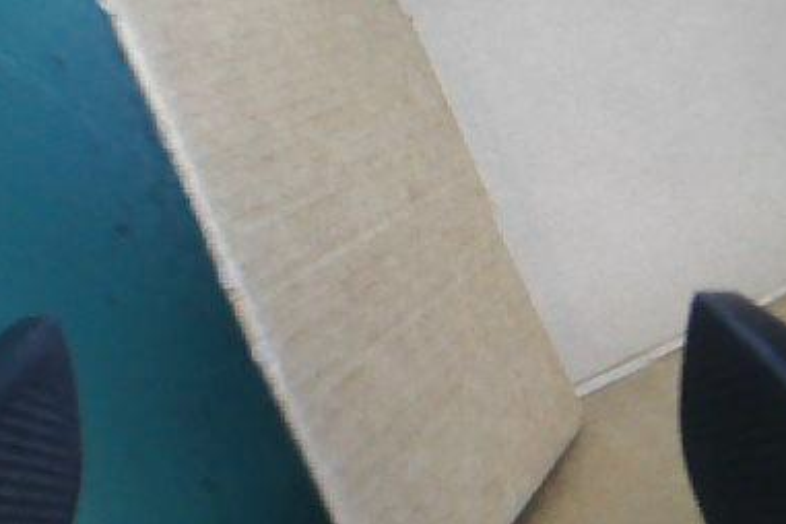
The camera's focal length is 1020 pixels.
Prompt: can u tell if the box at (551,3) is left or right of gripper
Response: right

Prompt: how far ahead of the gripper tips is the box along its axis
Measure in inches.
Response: 7 in

